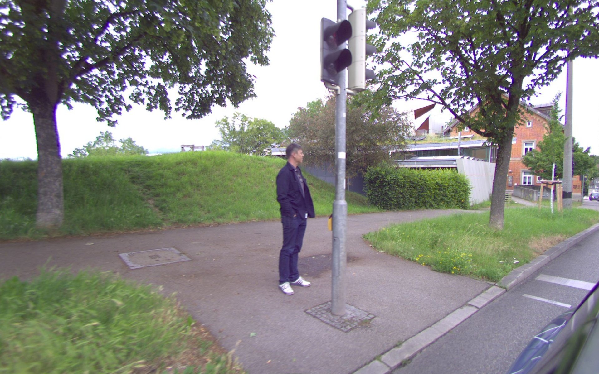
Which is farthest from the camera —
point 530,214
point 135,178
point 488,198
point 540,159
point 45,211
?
point 540,159

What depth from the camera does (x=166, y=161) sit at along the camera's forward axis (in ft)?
37.9

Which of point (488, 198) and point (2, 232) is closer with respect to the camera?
point (2, 232)

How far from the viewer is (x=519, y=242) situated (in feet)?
22.9

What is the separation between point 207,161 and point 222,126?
42.8m

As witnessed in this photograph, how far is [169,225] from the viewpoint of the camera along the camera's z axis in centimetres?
760

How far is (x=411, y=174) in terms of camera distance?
1460cm

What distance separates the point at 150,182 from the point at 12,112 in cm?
379

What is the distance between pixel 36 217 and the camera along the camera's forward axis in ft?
21.4

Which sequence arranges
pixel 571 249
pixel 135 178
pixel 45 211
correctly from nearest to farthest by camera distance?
pixel 45 211 → pixel 571 249 → pixel 135 178

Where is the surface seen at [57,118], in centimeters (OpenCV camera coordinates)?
(-507, -133, 659)

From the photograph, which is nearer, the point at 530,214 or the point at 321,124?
the point at 530,214

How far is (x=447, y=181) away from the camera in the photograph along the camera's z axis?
17.2 meters

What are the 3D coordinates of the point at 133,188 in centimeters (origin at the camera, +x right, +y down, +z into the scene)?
(-486, 14, 930)

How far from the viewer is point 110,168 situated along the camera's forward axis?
988 centimetres

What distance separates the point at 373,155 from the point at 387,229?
34.2ft

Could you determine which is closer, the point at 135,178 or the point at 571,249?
the point at 571,249

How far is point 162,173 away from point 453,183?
15.3 m

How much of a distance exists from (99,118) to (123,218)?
444 centimetres

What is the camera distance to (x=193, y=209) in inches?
351

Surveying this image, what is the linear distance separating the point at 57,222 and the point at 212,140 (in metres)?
49.9

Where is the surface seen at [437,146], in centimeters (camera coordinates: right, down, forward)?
(1315, -334, 2870)

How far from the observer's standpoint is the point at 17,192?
757 cm
